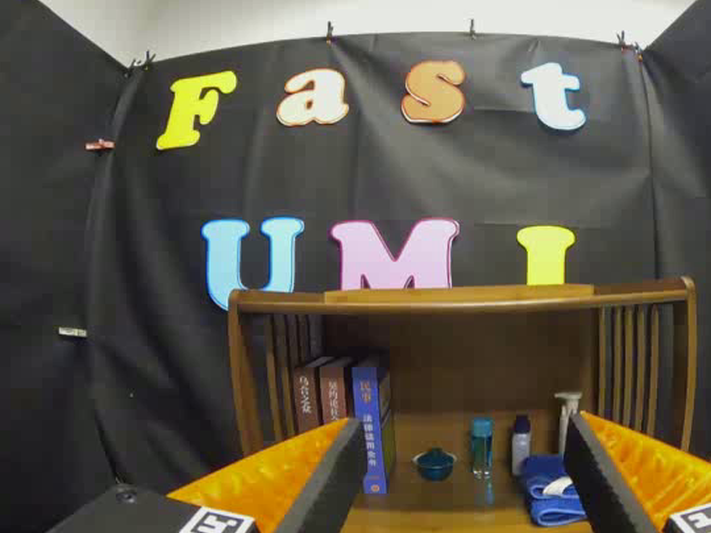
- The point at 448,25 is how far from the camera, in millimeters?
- 1350 mm
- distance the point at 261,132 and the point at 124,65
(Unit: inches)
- 38.5 in
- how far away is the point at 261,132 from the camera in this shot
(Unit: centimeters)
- 129.5 cm
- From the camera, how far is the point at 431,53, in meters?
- 1.266 m
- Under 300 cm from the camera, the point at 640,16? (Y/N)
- Y
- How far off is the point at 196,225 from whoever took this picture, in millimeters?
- 1274 mm
